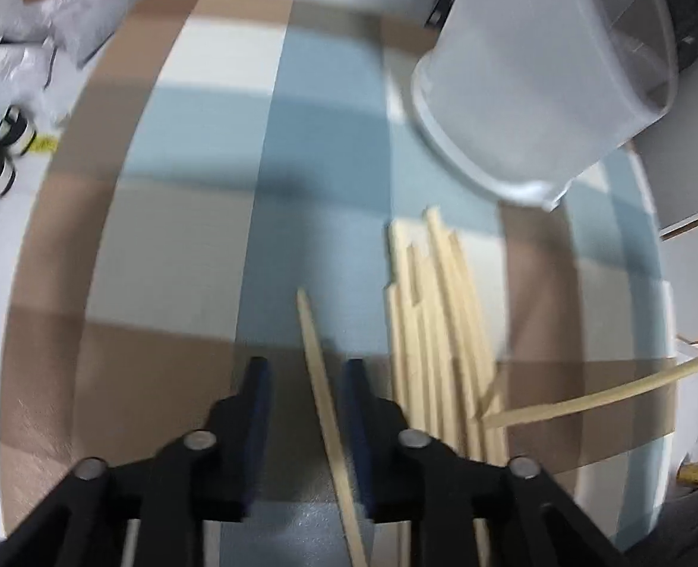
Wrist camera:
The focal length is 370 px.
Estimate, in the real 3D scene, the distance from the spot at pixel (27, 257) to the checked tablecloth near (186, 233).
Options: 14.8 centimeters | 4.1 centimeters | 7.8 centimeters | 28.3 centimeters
7.8 centimeters
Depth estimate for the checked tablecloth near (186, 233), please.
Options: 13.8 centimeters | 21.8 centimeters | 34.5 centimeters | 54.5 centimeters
13.8 centimeters
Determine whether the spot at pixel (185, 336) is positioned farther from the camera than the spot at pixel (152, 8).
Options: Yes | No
No
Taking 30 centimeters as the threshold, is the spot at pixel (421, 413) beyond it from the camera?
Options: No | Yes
No
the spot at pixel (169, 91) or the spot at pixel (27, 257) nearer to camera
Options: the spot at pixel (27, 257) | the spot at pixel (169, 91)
the spot at pixel (27, 257)
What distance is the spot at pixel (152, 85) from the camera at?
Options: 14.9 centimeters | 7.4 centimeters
14.9 centimeters
